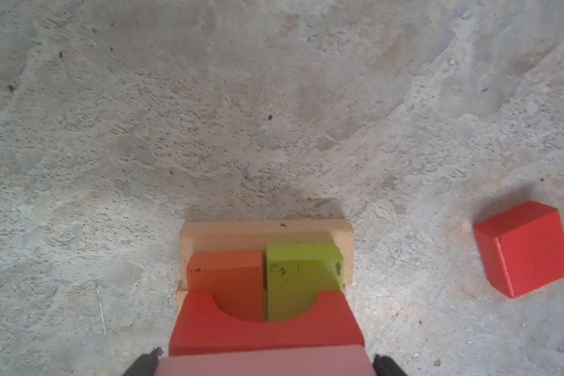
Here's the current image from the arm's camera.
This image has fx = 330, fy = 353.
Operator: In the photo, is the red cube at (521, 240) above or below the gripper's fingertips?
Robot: Above.
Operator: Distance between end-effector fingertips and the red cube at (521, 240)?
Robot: 0.124 metres.
